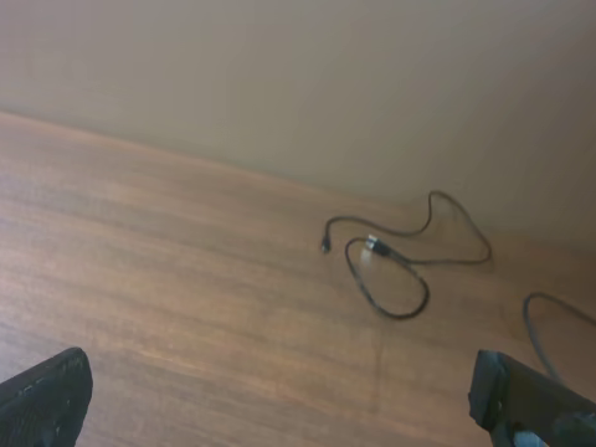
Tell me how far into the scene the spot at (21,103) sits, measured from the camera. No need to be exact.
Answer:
64 centimeters
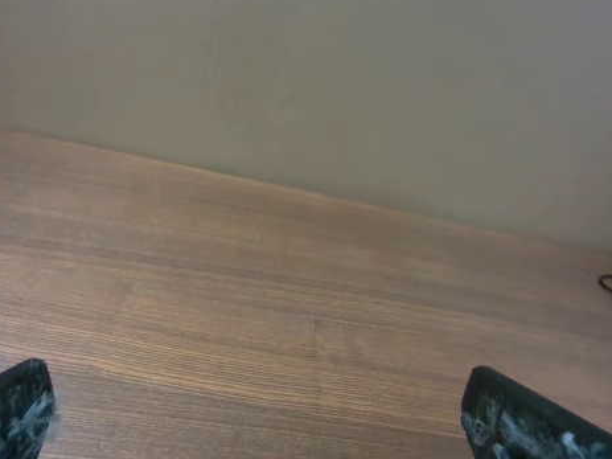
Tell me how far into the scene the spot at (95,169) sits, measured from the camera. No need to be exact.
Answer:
53 centimeters
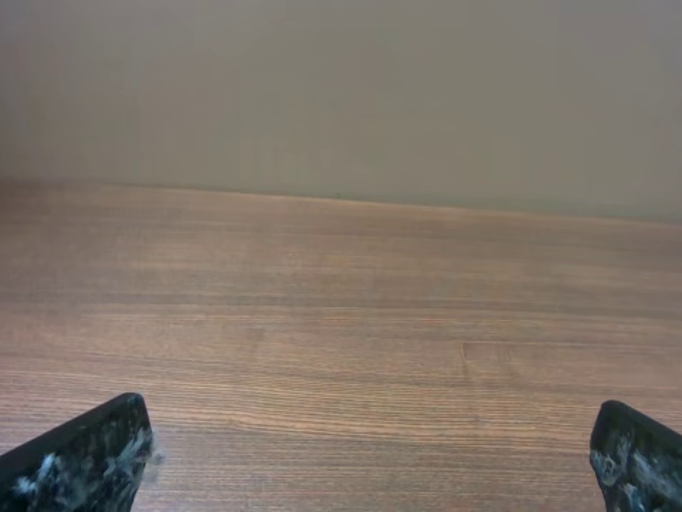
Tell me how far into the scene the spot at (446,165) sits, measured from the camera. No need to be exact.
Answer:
60 centimeters
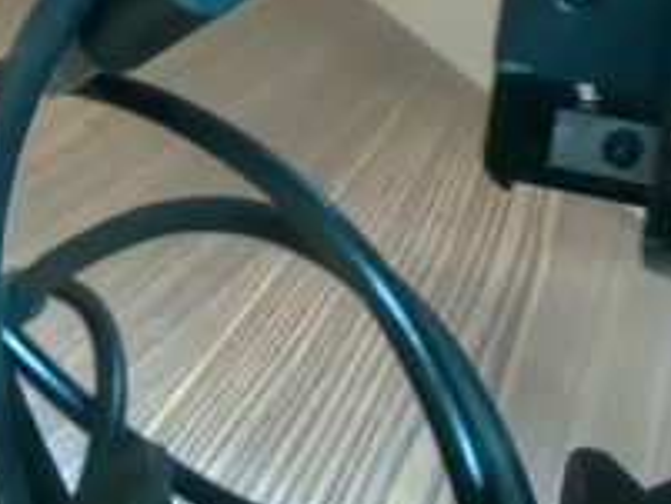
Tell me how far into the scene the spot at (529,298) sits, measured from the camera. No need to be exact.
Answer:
69 centimeters
